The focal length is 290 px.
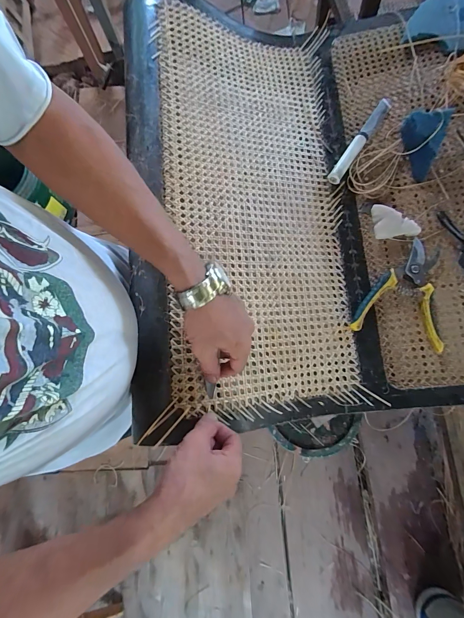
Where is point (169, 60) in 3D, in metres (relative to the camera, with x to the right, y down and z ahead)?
(-0.103, -0.414, 0.489)

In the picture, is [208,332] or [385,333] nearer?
[208,332]

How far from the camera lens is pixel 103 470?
1185 mm

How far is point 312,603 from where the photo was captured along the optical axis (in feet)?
3.500

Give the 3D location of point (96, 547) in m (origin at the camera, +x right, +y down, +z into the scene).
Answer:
(-0.120, 0.211, 0.260)

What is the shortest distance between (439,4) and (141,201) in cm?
72.0

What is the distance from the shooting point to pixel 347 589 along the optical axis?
3.509ft

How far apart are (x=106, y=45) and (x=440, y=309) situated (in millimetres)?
2053

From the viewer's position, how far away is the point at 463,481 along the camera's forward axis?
0.991 meters

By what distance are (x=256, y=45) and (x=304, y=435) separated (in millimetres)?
964

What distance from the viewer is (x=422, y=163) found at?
50.4cm

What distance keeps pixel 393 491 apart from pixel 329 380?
0.936 meters

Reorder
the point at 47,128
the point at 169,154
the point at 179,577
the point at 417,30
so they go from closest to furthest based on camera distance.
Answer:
the point at 47,128 → the point at 169,154 → the point at 417,30 → the point at 179,577

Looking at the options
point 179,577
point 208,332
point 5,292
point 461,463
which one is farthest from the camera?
point 179,577

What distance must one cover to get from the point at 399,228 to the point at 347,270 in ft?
0.355

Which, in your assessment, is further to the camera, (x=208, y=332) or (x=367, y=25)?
(x=367, y=25)

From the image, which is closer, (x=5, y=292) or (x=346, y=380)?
(x=5, y=292)

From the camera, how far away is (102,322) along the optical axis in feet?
0.953

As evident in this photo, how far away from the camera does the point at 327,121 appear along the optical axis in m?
0.574

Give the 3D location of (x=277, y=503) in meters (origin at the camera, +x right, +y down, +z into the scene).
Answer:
(0.174, 0.749, 1.131)

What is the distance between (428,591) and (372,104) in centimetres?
150.3

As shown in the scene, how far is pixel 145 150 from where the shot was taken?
0.457 m

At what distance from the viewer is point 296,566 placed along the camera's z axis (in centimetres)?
108.6
